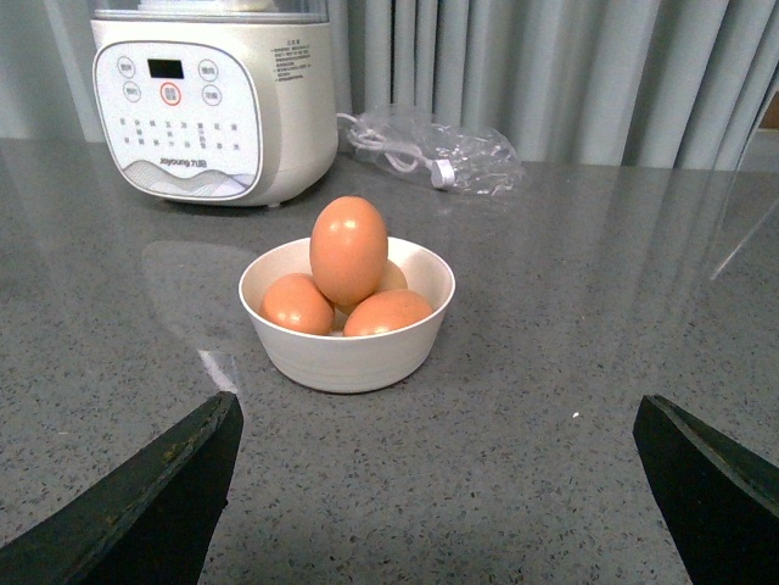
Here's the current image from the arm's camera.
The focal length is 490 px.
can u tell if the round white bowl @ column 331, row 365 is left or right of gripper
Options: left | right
left
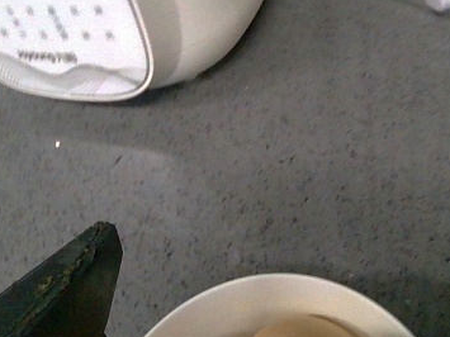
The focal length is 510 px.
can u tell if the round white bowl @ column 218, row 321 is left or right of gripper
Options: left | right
left
